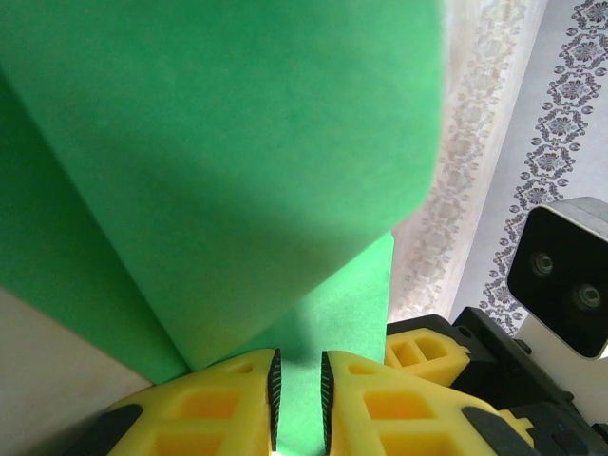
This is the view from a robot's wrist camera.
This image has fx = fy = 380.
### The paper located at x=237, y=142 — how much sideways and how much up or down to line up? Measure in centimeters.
Move 1.1 cm left and 5.8 cm up.

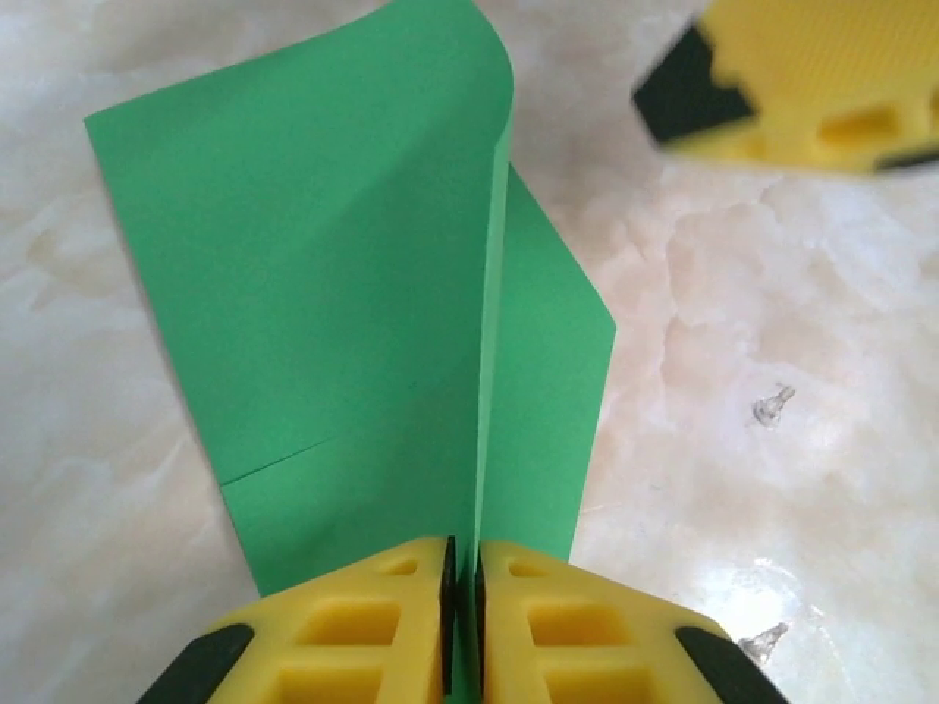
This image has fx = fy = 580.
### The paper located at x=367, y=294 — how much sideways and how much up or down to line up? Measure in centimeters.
Move 2.2 cm left and 2.8 cm up.

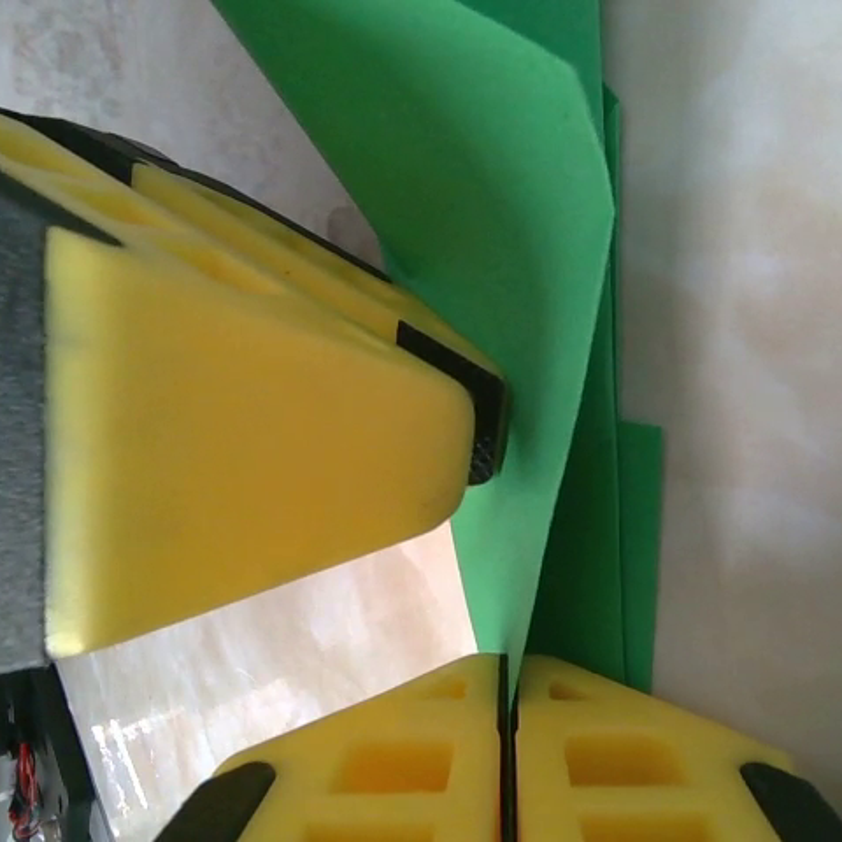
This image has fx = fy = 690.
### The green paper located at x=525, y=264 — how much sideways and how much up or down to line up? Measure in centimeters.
Move 0.2 cm right and 5.3 cm up.

